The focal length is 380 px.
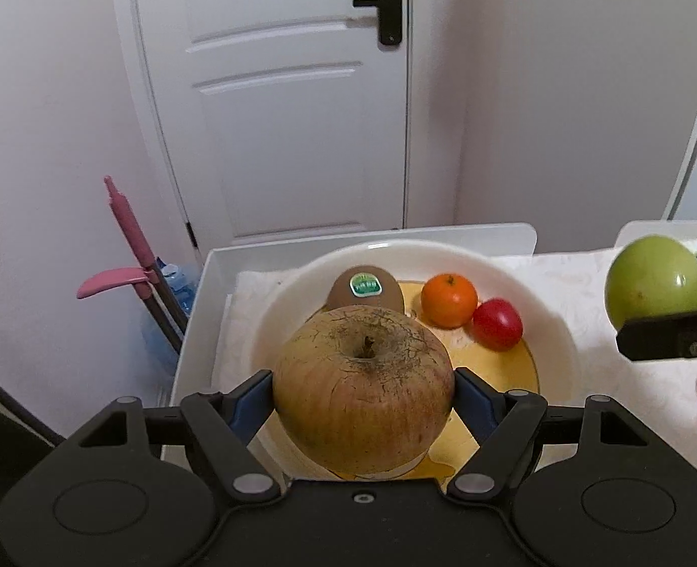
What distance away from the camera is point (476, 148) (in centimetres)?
100.5

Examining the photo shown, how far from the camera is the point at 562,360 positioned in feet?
0.639

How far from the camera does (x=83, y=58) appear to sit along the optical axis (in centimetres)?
59.3

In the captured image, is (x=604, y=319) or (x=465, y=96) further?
(x=465, y=96)

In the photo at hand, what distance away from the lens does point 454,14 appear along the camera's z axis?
2.678ft

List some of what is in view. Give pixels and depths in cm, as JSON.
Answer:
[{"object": "green apple", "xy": [655, 281], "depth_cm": 11.3}, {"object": "white tray", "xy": [194, 324], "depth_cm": 21.7}, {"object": "kiwi", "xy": [366, 290], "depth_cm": 22.5}, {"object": "mandarin", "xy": [449, 300], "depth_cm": 23.4}, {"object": "pale patterned tablecloth", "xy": [638, 384], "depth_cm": 20.2}, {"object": "russet brown apple", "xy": [365, 384], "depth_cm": 11.6}]

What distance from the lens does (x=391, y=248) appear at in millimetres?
271

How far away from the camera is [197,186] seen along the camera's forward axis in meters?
1.104

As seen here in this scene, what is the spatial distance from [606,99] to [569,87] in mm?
105

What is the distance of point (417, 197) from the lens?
1223 millimetres

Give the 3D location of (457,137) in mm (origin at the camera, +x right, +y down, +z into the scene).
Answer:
(337, -461, 1084)

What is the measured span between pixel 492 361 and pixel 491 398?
129mm

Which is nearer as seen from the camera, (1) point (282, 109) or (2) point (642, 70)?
(2) point (642, 70)

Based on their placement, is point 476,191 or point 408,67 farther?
point 476,191

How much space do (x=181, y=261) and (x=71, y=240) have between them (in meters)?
0.618

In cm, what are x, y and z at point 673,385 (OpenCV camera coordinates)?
(24.2, 7.6, 19.5)

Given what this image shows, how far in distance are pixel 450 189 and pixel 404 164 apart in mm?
190

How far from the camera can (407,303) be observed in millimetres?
263
